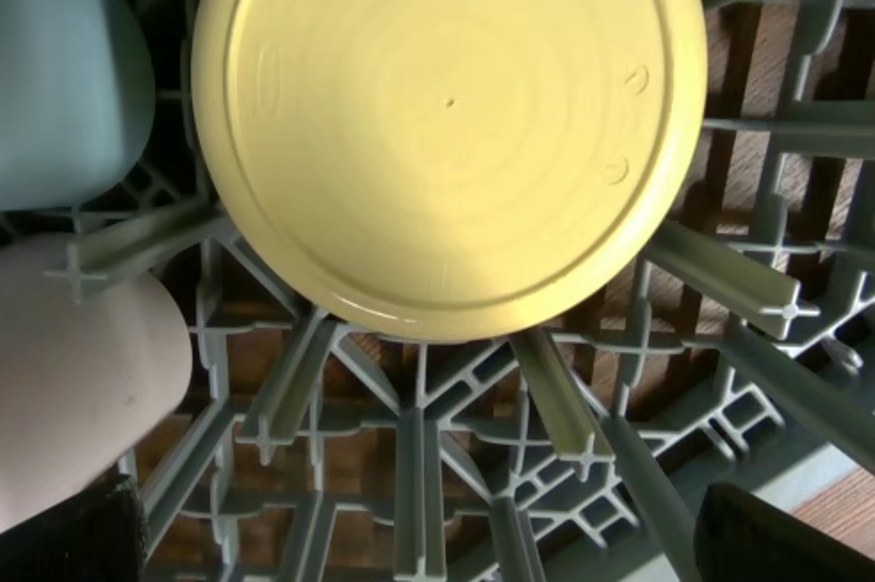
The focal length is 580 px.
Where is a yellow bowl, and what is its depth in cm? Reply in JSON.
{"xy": [448, 120], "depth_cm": 10.9}
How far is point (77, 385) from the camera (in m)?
0.141
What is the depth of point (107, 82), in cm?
14.9
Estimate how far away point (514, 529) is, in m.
0.219
